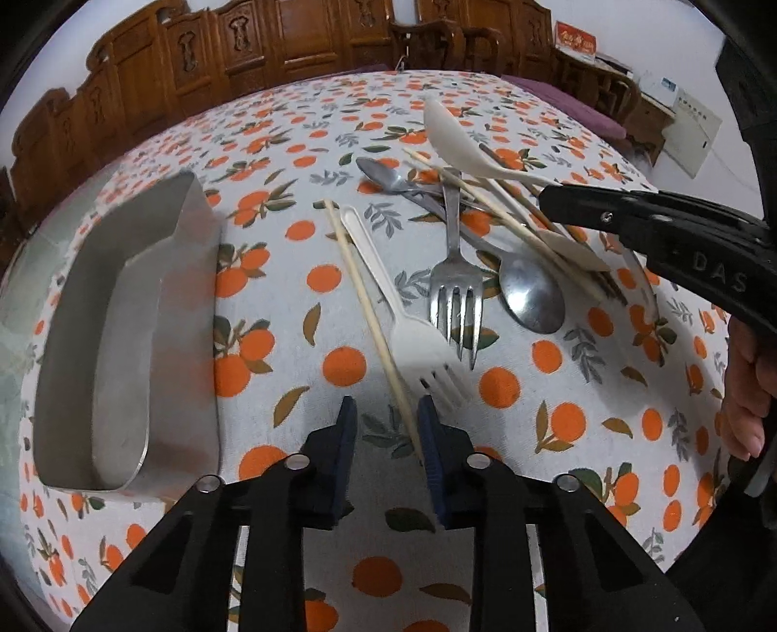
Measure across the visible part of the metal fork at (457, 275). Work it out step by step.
Real span: about 2.6 cm
Edges: (430, 274), (482, 276)
Span in pixels = sqrt((482 - 430)^2 + (276 - 274)^2) = 52 px
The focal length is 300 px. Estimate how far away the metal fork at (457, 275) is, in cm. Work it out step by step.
Depth = focal length * real span / span in pixels = 300 * 2.6 / 52 = 15.0 cm
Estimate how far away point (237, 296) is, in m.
0.166
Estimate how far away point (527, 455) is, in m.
0.120
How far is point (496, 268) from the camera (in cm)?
17.4
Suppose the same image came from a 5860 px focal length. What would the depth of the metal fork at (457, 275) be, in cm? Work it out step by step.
Depth = focal length * real span / span in pixels = 5860 * 2.6 / 52 = 293.0 cm
